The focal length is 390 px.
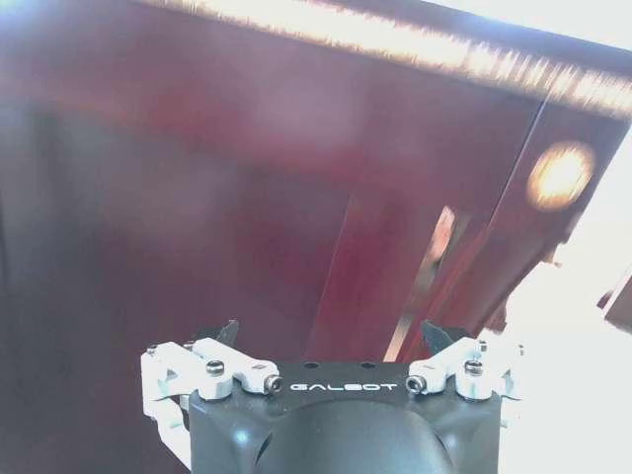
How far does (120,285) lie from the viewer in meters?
0.579

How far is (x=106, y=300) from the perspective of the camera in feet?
1.914
